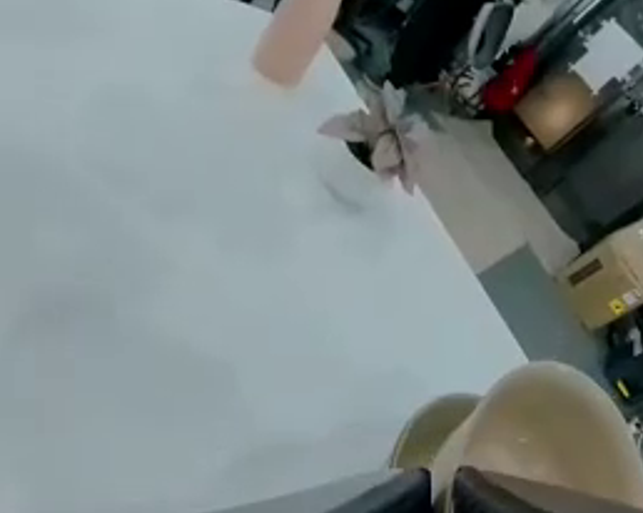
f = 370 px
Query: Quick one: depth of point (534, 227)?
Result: That's 2.81 meters.
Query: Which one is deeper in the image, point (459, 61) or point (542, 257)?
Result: Point (459, 61) is further.
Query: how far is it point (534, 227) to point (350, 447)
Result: Approximately 3.14 meters.
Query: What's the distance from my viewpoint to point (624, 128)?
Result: It's 2.57 meters away.
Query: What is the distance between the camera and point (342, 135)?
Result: Approximately 0.30 meters.
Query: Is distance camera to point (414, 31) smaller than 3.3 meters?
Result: Yes.
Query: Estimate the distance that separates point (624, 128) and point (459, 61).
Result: About 1.63 meters apart.
